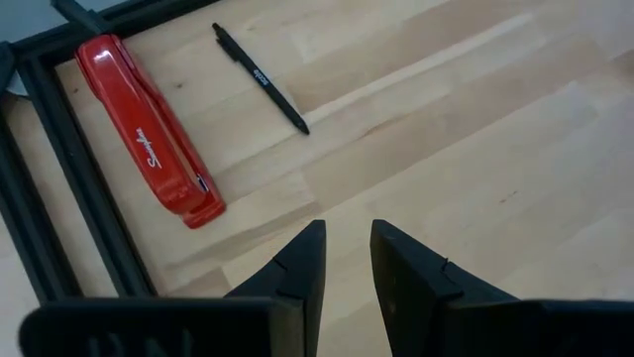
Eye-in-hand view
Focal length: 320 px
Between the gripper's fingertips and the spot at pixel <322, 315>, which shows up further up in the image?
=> In the image, the gripper's fingertips appear further up.
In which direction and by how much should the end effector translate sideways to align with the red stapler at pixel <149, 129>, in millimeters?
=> To be in line with the red stapler at pixel <149, 129>, the fingertips should slide 144mm left.
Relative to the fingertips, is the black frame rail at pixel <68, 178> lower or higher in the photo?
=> In the photo, the black frame rail at pixel <68, 178> appears higher than the fingertips.
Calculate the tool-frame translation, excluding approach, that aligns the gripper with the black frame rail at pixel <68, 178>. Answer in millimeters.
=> Aligning the claw with the black frame rail at pixel <68, 178> in the gripper's frame takes 230mm left and 37mm down.
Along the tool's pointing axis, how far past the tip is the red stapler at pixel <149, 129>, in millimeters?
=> The forward offset of the red stapler at pixel <149, 129> from the gripper's fingertips along the gripper's axis is 151mm.
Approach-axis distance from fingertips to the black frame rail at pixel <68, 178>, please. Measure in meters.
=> The remaining forward travel before the fingers are even with the black frame rail at pixel <68, 178> is 0.164m.
